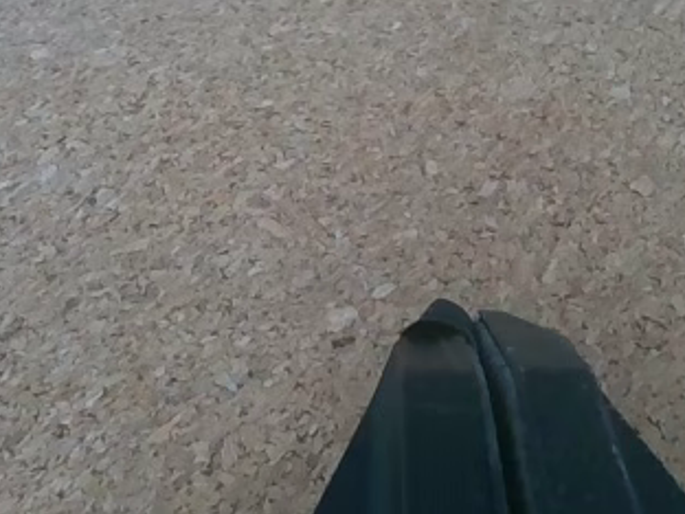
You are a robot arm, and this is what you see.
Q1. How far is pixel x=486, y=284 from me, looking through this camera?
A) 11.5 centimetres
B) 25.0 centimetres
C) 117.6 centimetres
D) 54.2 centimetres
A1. A) 11.5 centimetres

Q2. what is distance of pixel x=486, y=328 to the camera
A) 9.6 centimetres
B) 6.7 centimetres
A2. A) 9.6 centimetres

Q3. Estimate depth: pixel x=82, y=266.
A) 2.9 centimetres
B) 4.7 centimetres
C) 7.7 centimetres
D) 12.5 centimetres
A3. D) 12.5 centimetres

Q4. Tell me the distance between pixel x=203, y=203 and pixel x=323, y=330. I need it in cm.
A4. 3.1 centimetres.

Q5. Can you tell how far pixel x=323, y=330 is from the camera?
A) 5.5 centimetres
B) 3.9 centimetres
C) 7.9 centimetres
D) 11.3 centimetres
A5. D) 11.3 centimetres

